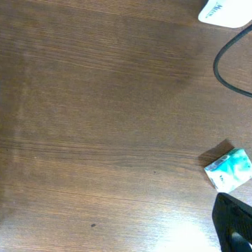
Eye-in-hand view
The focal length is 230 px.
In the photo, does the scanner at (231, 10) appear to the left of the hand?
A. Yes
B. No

B

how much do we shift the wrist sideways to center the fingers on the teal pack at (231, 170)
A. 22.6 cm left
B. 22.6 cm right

B

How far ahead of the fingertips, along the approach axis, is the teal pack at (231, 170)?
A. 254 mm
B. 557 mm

A

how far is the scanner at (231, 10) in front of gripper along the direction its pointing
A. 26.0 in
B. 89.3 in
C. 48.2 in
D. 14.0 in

D

